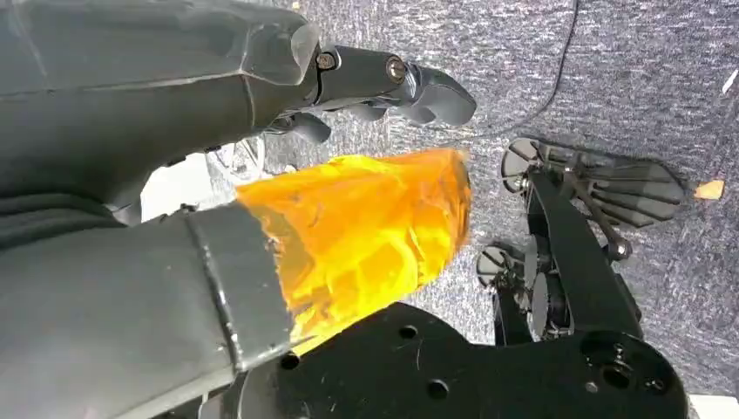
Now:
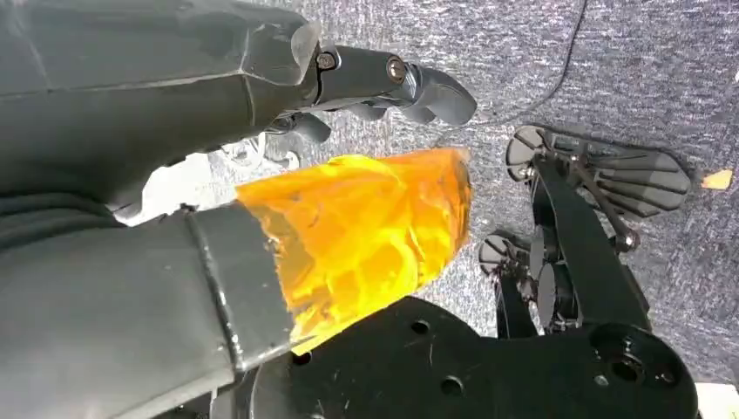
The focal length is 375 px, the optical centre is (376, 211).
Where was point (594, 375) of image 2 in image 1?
[584, 382]
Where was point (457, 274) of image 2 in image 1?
[456, 286]
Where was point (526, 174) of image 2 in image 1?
[521, 185]
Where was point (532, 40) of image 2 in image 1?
[524, 55]
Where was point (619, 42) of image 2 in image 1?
[608, 56]
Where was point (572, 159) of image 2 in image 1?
[566, 170]
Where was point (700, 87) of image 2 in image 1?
[688, 99]
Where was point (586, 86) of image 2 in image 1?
[578, 99]
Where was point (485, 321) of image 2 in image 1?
[484, 334]
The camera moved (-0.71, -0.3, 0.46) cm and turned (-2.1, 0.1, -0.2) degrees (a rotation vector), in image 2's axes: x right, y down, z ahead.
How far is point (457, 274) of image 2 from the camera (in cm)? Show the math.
Match in image 1: (456, 286)
Lens distortion: small
Without the rotation = (456, 286) rotated by (2.1, -0.1, 0.2) degrees = (455, 272)
Parallax in x = 455 − 457 = -2 px, too small to triangulate
Estimated depth ≈ 85.1 cm
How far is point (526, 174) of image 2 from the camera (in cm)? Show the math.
Match in image 1: (521, 185)
Lens distortion: small
Without the rotation = (521, 185) rotated by (2.1, -0.1, 0.2) degrees = (521, 172)
Parallax in x = 521 − 526 = -5 px, too small to triangulate
Estimated depth ≈ 58.0 cm
